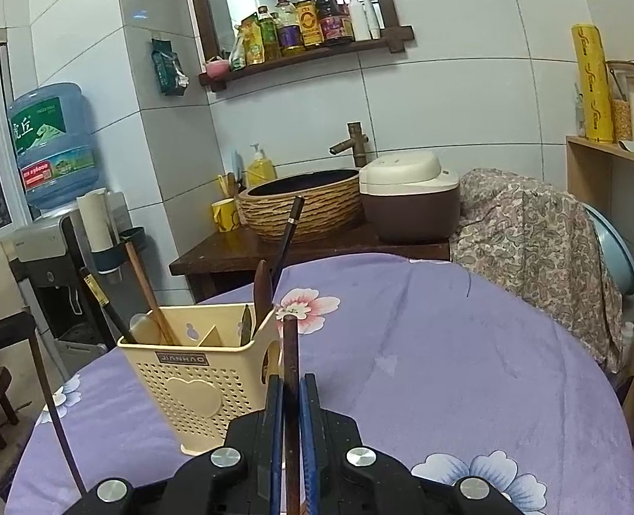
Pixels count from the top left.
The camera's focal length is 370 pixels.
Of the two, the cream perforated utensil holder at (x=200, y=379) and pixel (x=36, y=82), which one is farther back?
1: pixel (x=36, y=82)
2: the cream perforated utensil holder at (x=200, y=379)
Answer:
1: pixel (x=36, y=82)
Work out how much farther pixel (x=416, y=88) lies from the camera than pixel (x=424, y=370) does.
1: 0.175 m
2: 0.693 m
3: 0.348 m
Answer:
2: 0.693 m
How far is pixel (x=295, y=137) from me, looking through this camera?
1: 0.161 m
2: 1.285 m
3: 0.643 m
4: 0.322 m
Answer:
2: 1.285 m
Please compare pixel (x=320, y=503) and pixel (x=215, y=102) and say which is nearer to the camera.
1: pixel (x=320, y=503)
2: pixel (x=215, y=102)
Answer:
1: pixel (x=320, y=503)
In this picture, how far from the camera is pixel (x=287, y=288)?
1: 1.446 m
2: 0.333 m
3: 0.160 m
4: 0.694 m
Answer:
4: 0.694 m
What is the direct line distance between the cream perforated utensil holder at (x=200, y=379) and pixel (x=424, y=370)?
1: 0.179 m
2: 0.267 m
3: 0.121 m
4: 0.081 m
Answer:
2: 0.267 m
